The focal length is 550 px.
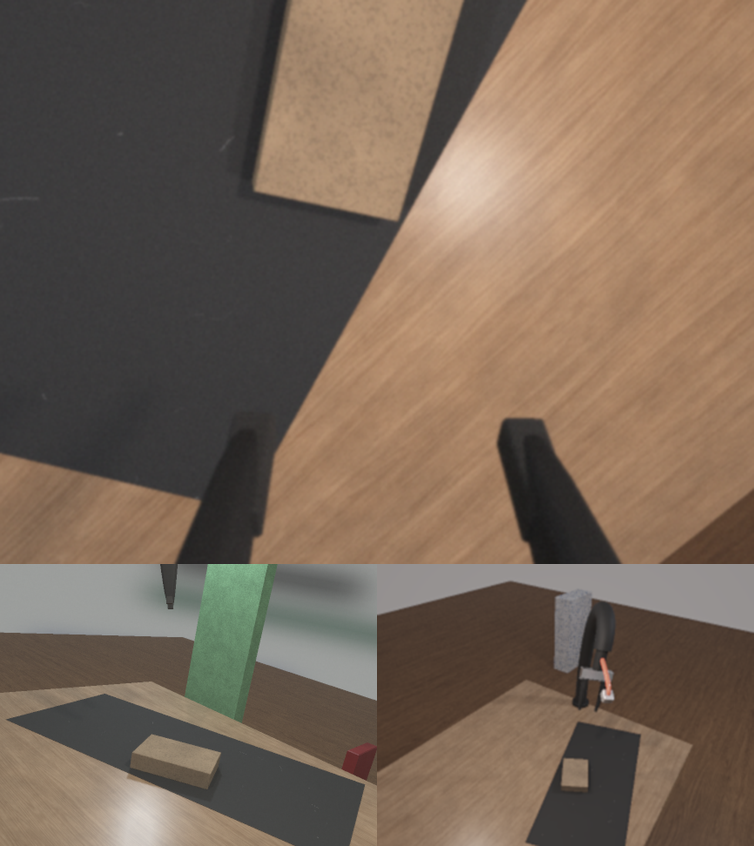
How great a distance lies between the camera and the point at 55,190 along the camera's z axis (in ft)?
1.126

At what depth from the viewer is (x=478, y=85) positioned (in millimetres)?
386

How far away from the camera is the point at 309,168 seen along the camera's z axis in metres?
0.348

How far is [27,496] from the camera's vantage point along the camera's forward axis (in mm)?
420

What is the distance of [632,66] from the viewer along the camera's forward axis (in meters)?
0.410

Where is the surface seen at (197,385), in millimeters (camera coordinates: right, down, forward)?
(-140, 81, 420)

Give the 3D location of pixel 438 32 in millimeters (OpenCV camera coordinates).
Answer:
(37, -152, 337)

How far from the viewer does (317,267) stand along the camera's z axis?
1.338 ft

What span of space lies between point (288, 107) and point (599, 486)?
49.7 cm

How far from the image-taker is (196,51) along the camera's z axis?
33.5 centimetres

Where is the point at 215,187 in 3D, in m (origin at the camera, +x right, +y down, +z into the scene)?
(-0.110, -0.065, 0.367)

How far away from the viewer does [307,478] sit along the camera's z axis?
482 millimetres

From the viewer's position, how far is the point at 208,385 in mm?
422

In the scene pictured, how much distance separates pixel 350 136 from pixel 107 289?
0.199m

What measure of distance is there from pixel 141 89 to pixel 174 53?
30mm
